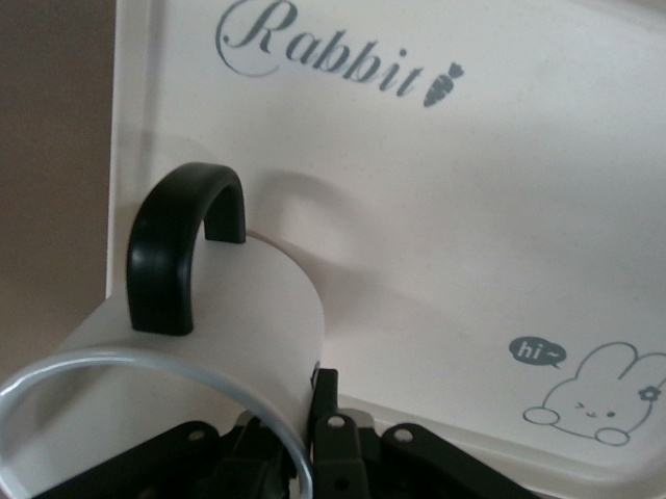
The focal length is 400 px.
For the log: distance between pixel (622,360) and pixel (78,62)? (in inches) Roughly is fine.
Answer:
Roughly 11 inches in a straight line.
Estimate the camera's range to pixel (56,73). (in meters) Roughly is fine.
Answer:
0.16 meters from the camera.
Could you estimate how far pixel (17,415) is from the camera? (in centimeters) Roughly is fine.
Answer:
It's roughly 12 centimeters from the lens.
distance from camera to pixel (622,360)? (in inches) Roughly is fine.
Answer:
About 7 inches.
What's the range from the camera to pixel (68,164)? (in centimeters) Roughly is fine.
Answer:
The camera is 17 centimeters from pixel (68,164).
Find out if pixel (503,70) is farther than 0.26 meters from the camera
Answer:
nope
